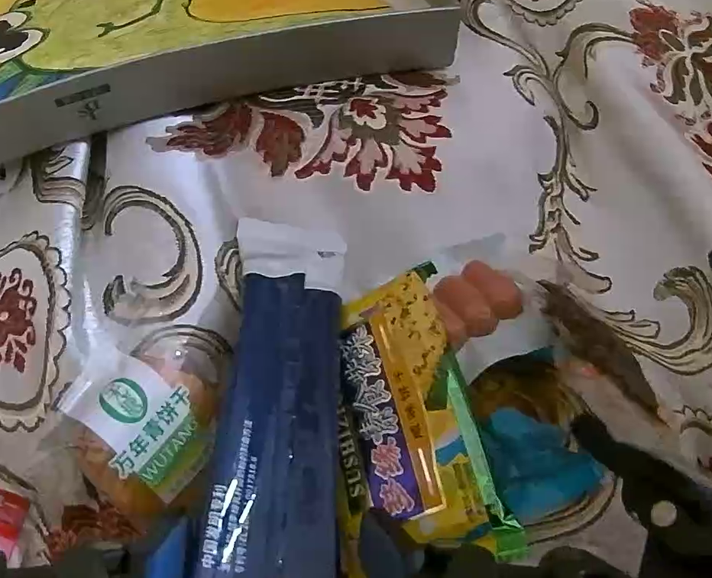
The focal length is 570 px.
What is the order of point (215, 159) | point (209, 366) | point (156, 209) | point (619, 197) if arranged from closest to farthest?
point (209, 366) < point (156, 209) < point (215, 159) < point (619, 197)

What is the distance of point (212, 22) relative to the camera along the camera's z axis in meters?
0.30

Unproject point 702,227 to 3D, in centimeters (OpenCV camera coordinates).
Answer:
(15.4, -3.3, 21.8)

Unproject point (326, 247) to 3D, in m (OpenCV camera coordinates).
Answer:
(-0.012, -0.017, 0.233)

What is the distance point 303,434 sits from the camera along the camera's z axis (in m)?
0.17

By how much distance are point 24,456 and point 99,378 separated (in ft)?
0.17

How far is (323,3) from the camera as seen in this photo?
1.059 feet

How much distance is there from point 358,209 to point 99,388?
133mm

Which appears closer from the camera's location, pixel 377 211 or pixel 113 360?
pixel 113 360

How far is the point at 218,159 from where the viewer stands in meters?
0.24

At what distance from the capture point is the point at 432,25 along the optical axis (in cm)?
25.5

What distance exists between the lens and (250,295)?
19.4 cm

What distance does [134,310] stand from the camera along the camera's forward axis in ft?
0.63

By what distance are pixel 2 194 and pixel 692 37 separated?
0.37m

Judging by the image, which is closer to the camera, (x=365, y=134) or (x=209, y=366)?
(x=209, y=366)

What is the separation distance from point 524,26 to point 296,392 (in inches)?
10.95

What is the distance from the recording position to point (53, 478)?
167 mm

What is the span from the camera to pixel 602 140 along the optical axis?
28.0 centimetres

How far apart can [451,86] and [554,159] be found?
63mm

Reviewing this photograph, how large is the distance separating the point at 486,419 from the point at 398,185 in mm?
112

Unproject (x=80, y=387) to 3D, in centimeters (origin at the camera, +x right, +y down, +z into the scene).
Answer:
(-8.2, 2.8, 15.3)

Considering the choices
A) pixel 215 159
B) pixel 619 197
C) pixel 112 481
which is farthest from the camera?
pixel 619 197

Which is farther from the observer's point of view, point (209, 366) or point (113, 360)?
point (209, 366)
